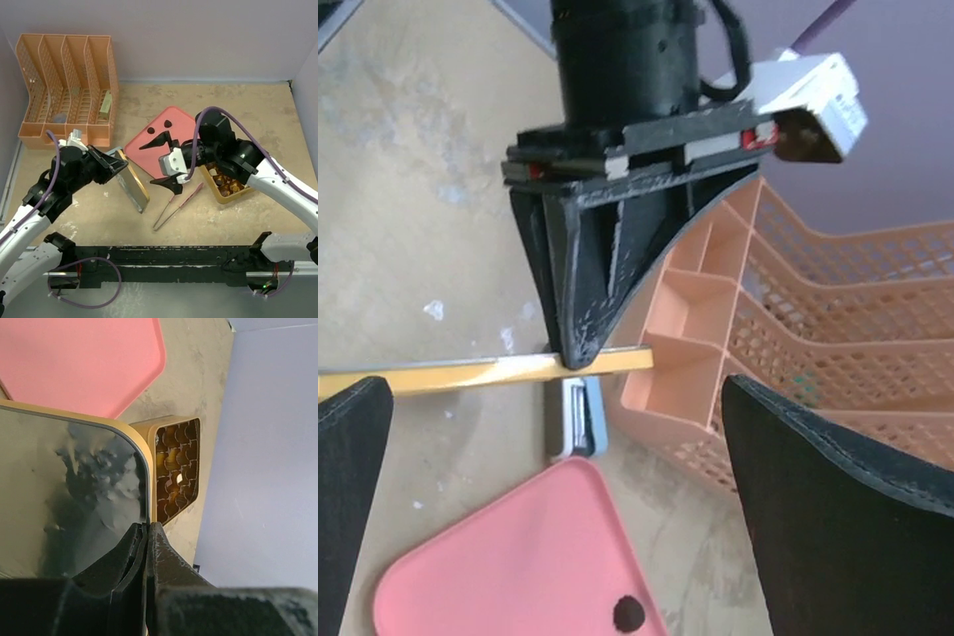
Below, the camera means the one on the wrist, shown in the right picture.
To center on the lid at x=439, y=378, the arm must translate left.
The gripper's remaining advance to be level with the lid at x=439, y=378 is 50 millimetres.
